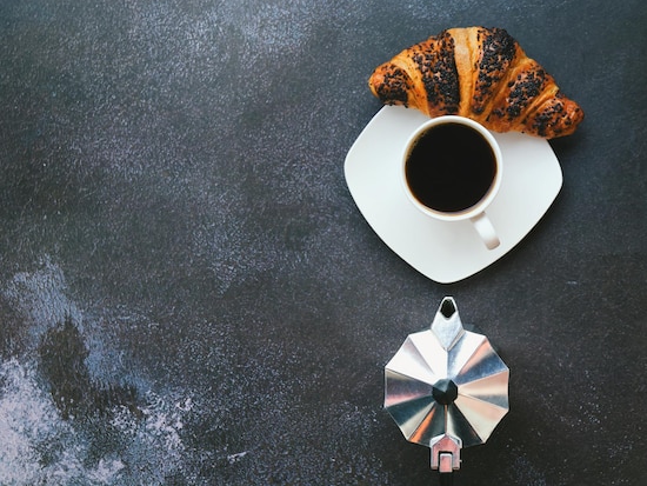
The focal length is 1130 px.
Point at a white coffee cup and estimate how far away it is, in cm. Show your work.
Position in the image: (454, 172)
Opposite edges: (429, 120), (489, 248)
Apparent span = sqrt((489 - 429)^2 + (248 - 120)^2) = 141 px
Real span ≈ 9.5 cm
Distance = focal length * real span / apparent span = 1130 * 9.5 / 141 = 76.1 cm
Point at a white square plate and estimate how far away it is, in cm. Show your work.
Position in the image: (432, 233)
Opposite edges: (347, 181), (545, 210)
Apparent span = sqrt((545 - 347)^2 + (210 - 181)^2) = 200 px
Real span ≈ 14.0 cm
Distance = focal length * real span / apparent span = 1130 * 14.0 / 200 = 79.1 cm
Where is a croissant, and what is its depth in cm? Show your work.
Position in the image: (477, 84)
Opposite edges: (380, 65), (582, 112)
Apparent span = sqrt((582 - 380)^2 + (112 - 65)^2) = 207 px
Real span ≈ 14.0 cm
Distance = focal length * real span / apparent span = 1130 * 14.0 / 207 = 76.4 cm
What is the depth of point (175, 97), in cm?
82.6
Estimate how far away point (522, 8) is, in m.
0.80
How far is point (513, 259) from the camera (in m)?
0.81
